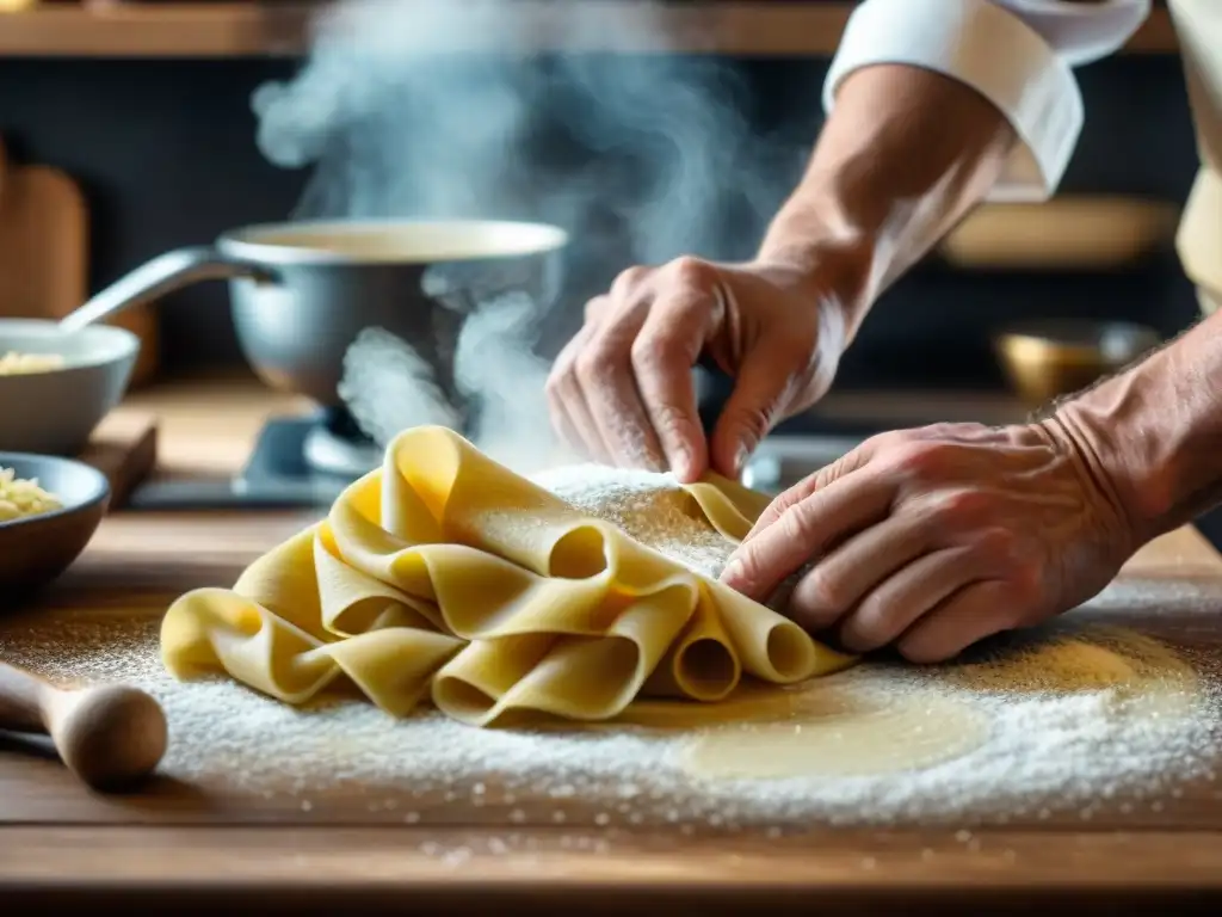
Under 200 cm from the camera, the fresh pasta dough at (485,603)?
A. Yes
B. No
A.
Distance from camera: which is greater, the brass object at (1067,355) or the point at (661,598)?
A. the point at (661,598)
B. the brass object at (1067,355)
B.
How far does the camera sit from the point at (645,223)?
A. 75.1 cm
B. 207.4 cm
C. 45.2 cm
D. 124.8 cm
B.
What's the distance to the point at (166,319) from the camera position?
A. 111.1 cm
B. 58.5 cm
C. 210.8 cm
C.
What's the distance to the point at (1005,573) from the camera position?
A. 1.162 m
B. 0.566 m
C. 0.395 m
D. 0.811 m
A.
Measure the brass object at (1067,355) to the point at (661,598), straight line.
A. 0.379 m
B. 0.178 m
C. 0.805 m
C.
